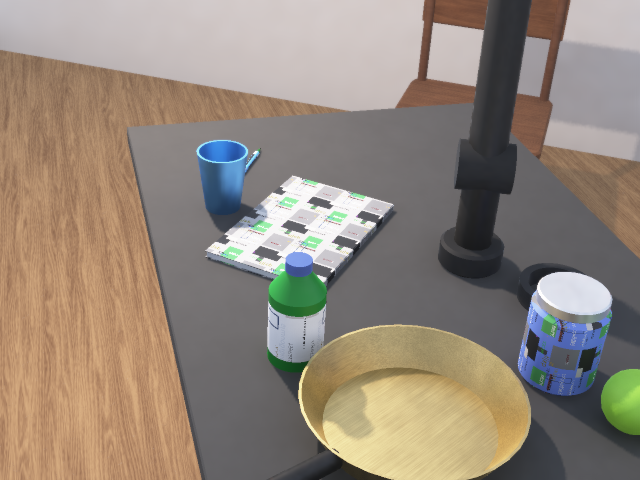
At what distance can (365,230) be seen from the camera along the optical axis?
127.8 cm

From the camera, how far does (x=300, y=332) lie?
3.279 feet

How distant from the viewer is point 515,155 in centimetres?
113.2

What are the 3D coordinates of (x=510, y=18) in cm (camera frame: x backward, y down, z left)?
(-105.7, -25.8, -22.2)

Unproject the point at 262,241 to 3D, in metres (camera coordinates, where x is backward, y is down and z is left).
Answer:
(-1.240, 0.002, 0.079)

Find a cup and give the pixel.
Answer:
(222, 175)

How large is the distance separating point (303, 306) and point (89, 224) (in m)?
2.051

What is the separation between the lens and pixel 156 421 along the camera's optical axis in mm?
2167

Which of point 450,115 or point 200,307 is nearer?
point 200,307

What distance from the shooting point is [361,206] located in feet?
4.378

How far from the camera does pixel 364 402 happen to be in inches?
38.89

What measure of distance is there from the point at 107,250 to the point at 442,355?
75.50 inches

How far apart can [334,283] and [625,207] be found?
2249 mm

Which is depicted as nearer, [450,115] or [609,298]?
[609,298]

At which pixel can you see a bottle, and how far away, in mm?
(295,314), 986 mm

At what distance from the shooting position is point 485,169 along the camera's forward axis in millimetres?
1131

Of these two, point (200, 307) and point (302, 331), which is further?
point (200, 307)

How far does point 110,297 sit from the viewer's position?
257.6cm

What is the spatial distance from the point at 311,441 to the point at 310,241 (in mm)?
370
